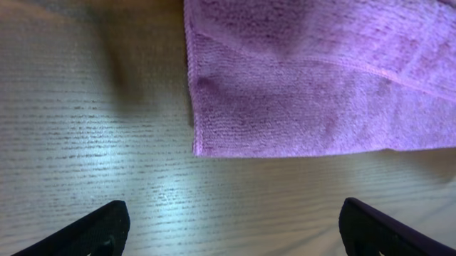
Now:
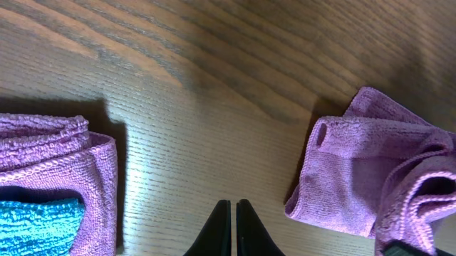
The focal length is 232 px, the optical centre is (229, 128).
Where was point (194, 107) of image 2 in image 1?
out of view
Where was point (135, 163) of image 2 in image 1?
out of view
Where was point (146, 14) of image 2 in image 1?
out of view
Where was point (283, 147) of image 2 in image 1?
[129, 64]
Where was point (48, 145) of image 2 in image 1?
out of view
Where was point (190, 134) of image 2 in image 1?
out of view
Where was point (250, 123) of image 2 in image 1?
[43, 39]
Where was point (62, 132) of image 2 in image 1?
out of view
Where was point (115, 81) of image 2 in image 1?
out of view
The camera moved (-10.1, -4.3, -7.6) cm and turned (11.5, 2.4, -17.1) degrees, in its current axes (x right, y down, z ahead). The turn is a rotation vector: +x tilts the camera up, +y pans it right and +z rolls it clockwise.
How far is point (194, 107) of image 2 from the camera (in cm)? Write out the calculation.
In image 1: out of view, so can't triangulate
Depth by eye ≈ 18.0 cm
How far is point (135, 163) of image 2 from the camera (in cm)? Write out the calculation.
In image 1: out of view, so can't triangulate
Depth by eye ≈ 18.1 cm
